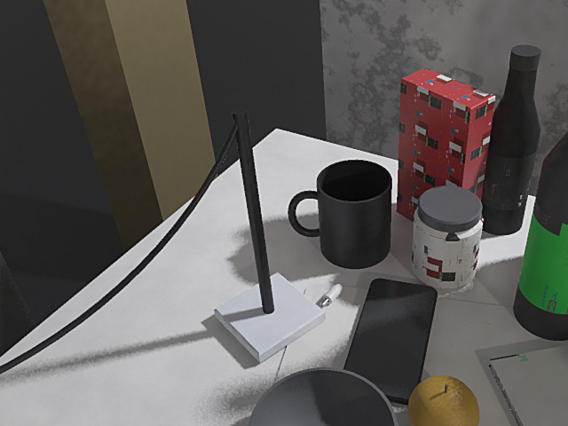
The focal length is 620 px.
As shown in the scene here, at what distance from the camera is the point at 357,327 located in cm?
65.2

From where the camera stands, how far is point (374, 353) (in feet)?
2.036

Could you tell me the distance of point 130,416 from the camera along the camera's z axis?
1.973 ft

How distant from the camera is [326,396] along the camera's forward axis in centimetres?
57.4

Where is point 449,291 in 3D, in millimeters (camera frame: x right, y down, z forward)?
(188, 89, 693)

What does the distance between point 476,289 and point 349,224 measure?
163mm

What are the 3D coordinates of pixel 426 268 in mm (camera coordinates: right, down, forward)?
(160, 62, 684)

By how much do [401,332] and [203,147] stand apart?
4.045 ft

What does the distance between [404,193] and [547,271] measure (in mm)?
241

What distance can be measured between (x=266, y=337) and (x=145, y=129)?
3.395 ft

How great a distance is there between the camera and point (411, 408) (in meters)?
0.532

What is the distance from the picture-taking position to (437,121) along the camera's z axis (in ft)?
2.224

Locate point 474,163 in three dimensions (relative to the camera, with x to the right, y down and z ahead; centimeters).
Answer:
(21.4, -5.5, 68.3)

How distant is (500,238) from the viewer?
0.756 metres

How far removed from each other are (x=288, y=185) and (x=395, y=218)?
0.167 m

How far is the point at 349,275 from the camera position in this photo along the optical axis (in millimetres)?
728

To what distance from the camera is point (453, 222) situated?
2.084ft
